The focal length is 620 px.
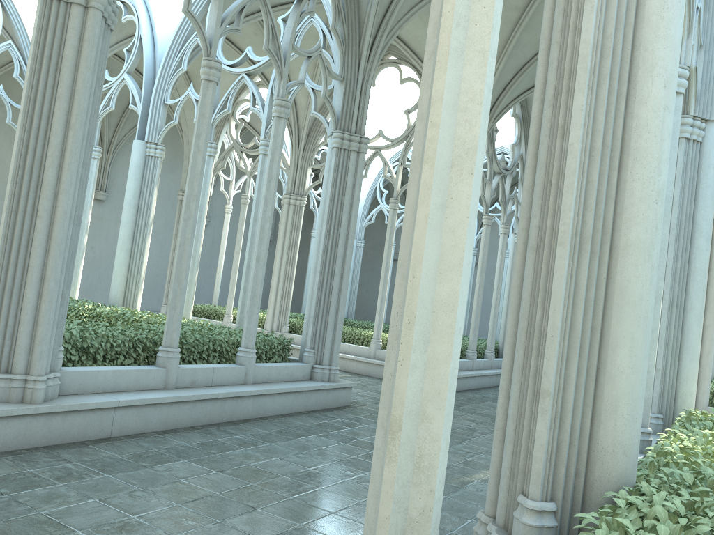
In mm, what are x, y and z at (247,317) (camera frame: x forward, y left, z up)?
(7868, 1397, -634)

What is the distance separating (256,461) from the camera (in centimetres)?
566

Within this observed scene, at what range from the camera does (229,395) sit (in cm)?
709

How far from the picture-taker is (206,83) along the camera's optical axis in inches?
273

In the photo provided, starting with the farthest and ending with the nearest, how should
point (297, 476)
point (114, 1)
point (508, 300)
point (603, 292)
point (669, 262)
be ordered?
point (508, 300)
point (669, 262)
point (114, 1)
point (297, 476)
point (603, 292)

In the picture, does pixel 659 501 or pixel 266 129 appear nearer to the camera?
pixel 659 501

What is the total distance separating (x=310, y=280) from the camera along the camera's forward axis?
9.43 meters

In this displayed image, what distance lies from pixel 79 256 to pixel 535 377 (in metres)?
11.8

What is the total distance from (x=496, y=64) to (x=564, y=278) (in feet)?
35.3

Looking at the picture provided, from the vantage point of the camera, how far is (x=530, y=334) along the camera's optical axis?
2.97 metres

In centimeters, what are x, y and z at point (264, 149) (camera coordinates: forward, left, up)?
(1030, 154, 197)

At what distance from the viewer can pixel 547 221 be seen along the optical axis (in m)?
2.89

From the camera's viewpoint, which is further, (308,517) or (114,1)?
(114,1)

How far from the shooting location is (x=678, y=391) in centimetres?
669

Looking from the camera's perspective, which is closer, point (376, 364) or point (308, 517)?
point (308, 517)

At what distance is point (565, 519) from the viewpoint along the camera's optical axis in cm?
274

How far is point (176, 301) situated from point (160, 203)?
16404mm

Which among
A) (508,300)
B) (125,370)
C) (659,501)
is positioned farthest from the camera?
(508,300)

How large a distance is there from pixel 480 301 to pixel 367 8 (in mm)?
7700

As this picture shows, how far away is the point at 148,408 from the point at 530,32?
10099mm

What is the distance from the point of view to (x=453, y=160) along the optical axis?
1586 millimetres

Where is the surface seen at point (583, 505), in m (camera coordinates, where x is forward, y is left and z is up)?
(2.79, -1.02, -1.07)

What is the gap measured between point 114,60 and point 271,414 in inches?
565
